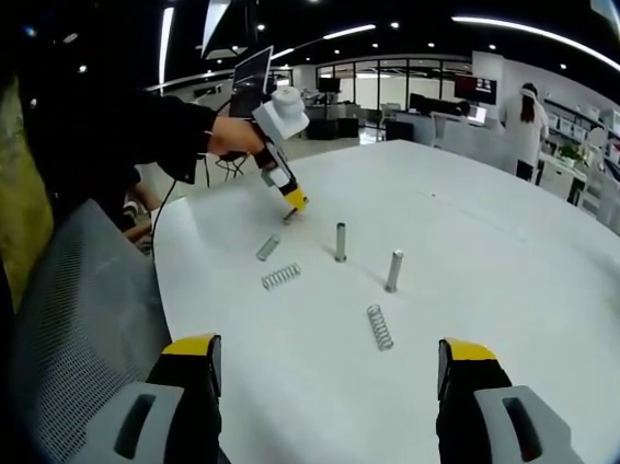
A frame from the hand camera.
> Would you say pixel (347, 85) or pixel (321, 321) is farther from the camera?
pixel (347, 85)
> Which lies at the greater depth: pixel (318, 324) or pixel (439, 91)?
pixel (439, 91)
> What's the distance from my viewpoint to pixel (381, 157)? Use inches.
32
